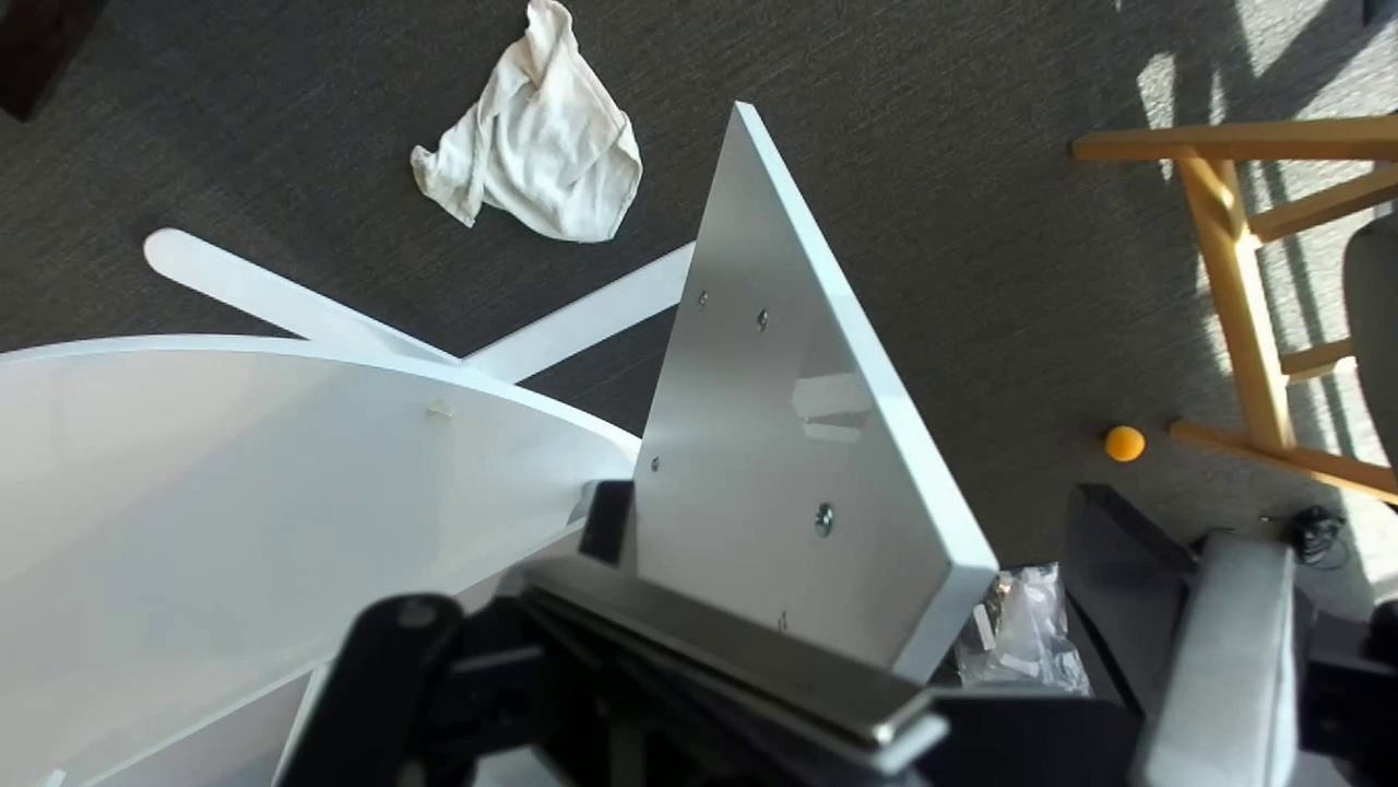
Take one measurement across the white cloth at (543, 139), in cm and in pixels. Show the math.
Physical size ≈ 26.2 cm
Edges: (484, 93), (628, 206)
Apparent size = √((628 − 484)² + (206 − 93)²) = 183 px
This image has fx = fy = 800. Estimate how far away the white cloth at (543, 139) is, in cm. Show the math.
Distance = focal length × physical size / apparent size = 800 × 26.2 / 183 = 114.5 cm
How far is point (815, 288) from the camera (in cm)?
22.5
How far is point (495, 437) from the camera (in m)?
0.554
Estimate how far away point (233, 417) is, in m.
0.525
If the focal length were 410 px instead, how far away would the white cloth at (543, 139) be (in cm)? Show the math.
Distance = focal length × physical size / apparent size = 410 × 26.2 / 183 = 58.7 cm
